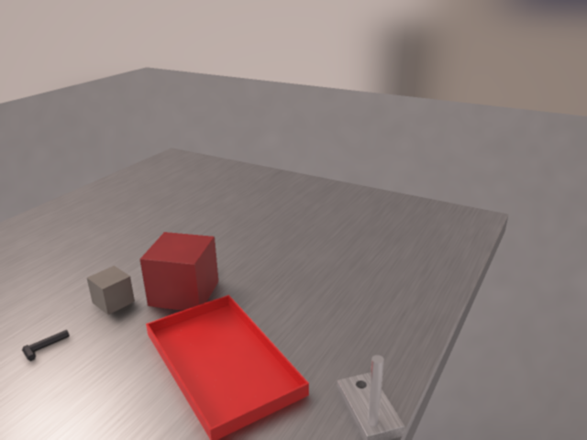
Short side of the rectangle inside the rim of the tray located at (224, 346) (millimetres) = 87
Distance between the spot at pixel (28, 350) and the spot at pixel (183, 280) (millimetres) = 156
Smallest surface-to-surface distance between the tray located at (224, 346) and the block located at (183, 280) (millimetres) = 5
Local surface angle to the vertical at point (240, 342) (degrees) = 90
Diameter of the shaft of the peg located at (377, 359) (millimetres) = 9
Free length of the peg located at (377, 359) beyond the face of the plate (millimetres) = 63
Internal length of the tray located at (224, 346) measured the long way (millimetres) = 151
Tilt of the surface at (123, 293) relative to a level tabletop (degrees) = 90
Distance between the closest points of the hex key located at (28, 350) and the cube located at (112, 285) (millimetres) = 43
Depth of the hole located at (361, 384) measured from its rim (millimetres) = 7
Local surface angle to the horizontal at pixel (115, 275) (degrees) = 0
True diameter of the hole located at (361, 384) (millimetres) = 10
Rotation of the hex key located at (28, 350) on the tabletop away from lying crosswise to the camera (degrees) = 41
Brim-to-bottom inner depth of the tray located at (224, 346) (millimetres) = 12
